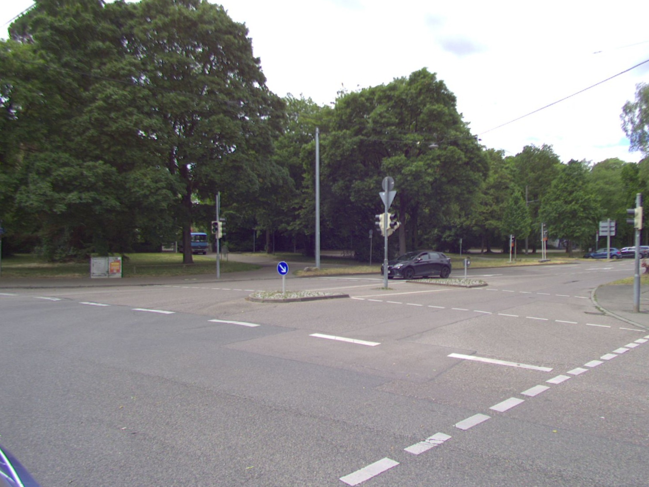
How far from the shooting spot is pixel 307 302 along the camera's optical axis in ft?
42.6

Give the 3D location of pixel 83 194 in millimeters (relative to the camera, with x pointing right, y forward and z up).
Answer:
(-11277, 21594, 2231)

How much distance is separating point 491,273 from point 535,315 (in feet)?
60.0

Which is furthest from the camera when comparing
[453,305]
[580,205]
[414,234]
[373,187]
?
[580,205]

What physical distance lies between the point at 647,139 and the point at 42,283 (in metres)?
36.5

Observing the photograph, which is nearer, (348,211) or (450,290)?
(450,290)

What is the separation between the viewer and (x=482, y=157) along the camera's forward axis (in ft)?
96.4

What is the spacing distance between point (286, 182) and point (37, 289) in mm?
15628

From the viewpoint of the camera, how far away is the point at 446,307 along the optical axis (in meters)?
12.0

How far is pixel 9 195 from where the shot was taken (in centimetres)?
2160

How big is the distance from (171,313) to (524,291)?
13.5 metres

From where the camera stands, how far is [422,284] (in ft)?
64.2

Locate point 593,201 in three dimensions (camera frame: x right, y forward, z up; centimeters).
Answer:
(3184, 4963, 484)

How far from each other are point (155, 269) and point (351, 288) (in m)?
16.4

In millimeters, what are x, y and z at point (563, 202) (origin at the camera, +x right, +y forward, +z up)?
(27677, 48989, 4606)

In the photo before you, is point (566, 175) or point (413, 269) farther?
point (566, 175)

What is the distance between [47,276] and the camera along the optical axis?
23.8 metres

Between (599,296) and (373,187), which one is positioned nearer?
(599,296)

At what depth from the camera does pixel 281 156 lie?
133 ft

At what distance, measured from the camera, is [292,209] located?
48.0 metres

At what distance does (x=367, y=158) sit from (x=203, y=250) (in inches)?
977

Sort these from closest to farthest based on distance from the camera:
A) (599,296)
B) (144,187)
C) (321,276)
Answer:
(599,296) < (144,187) < (321,276)

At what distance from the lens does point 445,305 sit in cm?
1252
